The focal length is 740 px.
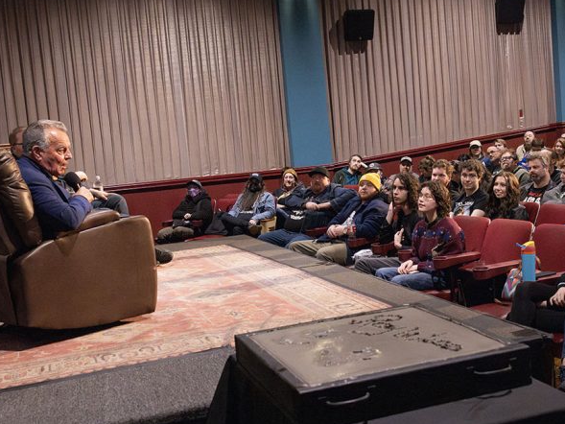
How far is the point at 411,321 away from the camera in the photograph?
201 centimetres

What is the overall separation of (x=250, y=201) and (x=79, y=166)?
2096 millimetres

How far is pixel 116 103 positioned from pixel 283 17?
2197mm

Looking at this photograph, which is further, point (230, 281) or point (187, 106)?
point (187, 106)

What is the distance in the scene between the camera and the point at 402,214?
510cm

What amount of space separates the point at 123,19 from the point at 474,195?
4893mm

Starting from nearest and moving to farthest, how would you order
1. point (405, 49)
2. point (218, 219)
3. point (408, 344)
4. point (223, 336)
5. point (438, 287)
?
point (408, 344) < point (223, 336) < point (438, 287) < point (218, 219) < point (405, 49)

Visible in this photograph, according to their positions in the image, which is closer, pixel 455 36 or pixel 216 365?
pixel 216 365

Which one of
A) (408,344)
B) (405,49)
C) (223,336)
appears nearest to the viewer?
(408,344)

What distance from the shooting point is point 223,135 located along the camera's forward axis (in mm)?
8804

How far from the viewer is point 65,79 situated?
8.25 meters

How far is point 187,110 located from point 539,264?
18.7 ft

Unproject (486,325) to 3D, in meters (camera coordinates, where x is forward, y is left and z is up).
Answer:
(2.66, -0.75, -0.42)

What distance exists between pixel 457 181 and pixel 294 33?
3.32m

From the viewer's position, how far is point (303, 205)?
6.62m

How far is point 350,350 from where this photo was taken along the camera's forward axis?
69.2 inches

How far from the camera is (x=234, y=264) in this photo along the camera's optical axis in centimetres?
499

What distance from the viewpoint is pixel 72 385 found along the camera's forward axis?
8.04ft

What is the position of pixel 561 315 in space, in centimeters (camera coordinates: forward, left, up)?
(299, -115, -43)

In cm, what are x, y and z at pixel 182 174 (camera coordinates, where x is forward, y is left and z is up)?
(867, 115, 44)

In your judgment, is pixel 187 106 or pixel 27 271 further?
pixel 187 106

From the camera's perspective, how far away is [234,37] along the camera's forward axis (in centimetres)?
878

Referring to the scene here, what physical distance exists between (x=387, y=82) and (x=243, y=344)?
25.8 ft
